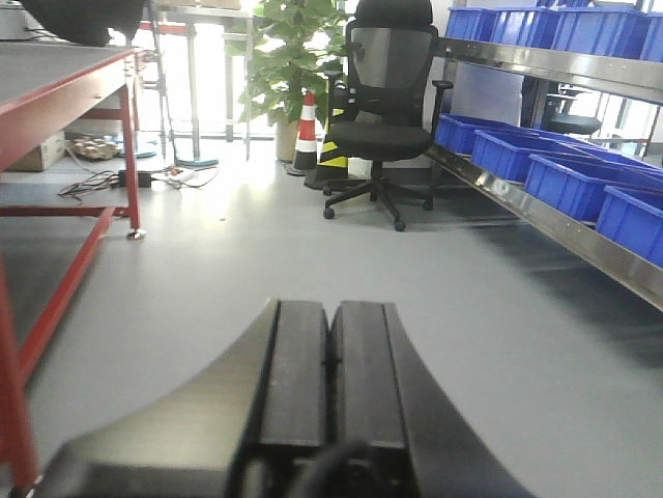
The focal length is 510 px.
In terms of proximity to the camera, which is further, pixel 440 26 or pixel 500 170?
pixel 440 26

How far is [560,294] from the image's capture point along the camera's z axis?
204.5 cm

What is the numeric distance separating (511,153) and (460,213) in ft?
2.188

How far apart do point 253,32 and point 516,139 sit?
1.601 m

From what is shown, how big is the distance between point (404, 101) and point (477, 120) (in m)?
0.436

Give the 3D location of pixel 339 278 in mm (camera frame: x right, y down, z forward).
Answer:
(77, 208, 2036)

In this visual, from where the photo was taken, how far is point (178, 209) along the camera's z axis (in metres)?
2.629

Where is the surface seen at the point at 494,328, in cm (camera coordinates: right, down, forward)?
(60.7, 35.4, 178.6)

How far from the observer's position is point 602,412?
4.706 feet

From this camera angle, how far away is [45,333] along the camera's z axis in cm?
140.8

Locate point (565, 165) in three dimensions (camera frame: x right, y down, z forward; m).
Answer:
(0.991, -0.246, 2.085)

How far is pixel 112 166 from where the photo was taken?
10.388ft

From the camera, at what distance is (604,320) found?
188.9 centimetres

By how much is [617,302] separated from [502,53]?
1.095 metres

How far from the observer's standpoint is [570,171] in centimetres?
183.7

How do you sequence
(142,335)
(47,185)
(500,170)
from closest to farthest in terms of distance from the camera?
(142,335) → (500,170) → (47,185)

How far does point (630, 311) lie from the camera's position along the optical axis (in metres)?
1.968

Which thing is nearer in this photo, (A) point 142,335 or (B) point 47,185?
(A) point 142,335

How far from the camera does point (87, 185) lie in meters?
2.832

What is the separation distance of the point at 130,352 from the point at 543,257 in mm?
1801

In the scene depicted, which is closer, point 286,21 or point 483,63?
point 483,63

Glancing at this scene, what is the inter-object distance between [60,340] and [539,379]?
4.778ft

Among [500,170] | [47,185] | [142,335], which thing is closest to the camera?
[142,335]
